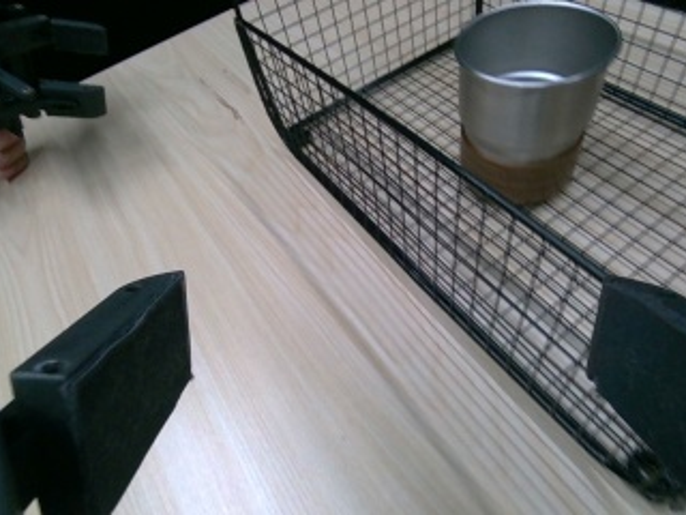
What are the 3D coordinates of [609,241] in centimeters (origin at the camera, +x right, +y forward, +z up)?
(14.9, 25.8, 0.9)

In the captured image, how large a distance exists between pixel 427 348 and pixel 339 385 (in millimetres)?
49

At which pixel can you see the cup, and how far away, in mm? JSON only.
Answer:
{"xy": [534, 97], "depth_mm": 215}

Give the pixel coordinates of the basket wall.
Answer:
(446,215)

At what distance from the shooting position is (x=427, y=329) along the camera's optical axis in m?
0.25

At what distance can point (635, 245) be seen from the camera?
0.834 ft

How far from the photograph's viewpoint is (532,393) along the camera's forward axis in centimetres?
21.8

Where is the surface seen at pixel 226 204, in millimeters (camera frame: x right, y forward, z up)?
(-84, 336, 38)

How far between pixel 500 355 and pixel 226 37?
44.1 cm

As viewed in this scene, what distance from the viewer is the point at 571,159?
261mm

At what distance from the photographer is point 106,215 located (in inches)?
13.90

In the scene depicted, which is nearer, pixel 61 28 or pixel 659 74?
pixel 659 74

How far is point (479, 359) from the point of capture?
0.24 metres

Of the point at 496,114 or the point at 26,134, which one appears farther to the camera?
the point at 26,134

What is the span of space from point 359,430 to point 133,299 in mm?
171

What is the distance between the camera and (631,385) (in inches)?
3.18

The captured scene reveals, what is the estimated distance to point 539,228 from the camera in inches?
5.73

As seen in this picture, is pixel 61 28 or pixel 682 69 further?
pixel 61 28

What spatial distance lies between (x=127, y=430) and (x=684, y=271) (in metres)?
0.27
